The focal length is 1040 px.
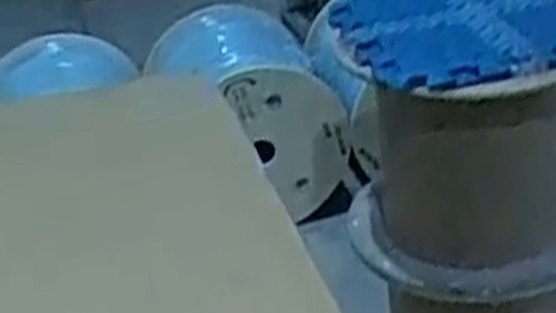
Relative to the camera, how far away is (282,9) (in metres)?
2.694

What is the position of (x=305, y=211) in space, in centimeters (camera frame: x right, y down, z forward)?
(5.7, 11.4, 217.6)

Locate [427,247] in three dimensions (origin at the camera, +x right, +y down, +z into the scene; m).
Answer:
(0.191, 0.117, 1.341)

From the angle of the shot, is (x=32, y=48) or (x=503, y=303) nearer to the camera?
(x=503, y=303)

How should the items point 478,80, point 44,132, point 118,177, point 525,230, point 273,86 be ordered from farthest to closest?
point 273,86, point 525,230, point 478,80, point 118,177, point 44,132

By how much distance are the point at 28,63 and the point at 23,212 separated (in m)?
1.029

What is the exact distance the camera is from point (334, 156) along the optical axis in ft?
7.091

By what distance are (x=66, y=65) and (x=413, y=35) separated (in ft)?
3.222

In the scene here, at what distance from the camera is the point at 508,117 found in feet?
4.319

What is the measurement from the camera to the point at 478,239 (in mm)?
1382

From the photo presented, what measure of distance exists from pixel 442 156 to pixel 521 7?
0.228 meters

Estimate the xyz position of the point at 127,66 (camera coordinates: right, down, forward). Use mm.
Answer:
(-327, -195, 2252)

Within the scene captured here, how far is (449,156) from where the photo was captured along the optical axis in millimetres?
1274

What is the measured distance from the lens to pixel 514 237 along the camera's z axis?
1415 millimetres

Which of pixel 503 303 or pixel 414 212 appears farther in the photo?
pixel 503 303

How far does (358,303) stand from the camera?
176.3cm

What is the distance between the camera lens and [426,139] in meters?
1.237

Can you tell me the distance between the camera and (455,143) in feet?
4.166

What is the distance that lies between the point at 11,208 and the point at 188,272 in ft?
1.251

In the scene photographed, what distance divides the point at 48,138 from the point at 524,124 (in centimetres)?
66.3

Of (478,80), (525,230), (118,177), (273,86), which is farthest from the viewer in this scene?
(273,86)

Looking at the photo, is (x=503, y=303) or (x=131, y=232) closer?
(x=131, y=232)

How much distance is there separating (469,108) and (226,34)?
3.431 feet
